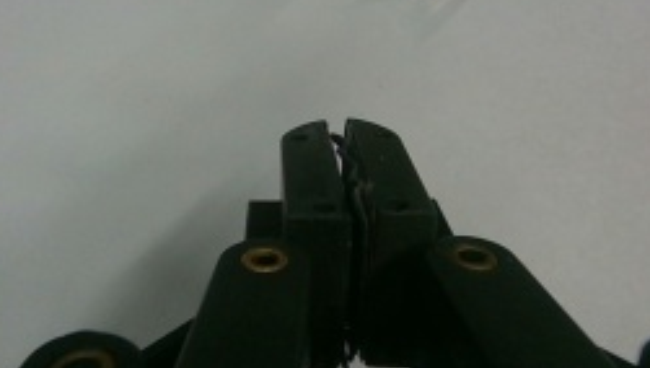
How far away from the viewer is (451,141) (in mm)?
164

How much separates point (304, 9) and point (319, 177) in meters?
0.11

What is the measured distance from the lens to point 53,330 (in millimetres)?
133

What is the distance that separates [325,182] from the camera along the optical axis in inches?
3.26

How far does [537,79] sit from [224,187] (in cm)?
10.1

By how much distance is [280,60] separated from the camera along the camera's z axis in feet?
0.55

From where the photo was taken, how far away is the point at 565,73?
0.18 m

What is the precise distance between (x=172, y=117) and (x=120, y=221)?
3.3cm

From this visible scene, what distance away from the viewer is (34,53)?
0.526ft

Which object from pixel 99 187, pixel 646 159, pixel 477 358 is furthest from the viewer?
pixel 646 159

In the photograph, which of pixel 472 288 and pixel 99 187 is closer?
pixel 472 288

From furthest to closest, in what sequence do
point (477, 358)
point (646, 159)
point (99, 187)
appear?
point (646, 159)
point (99, 187)
point (477, 358)

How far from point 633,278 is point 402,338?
99 mm

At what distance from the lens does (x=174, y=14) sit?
0.17 meters

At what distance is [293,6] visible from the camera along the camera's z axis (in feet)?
0.58

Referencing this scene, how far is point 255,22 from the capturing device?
6.81 inches

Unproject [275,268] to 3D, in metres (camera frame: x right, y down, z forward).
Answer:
(-0.006, 0.011, 0.071)

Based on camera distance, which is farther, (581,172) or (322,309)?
(581,172)

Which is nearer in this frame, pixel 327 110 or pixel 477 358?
pixel 477 358

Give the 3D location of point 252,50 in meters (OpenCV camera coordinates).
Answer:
(-0.022, -0.041, 0.169)

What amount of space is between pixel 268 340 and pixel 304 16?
0.13 metres

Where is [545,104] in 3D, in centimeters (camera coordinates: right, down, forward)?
(6.6, -2.4, 17.2)

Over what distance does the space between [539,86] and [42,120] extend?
0.15m
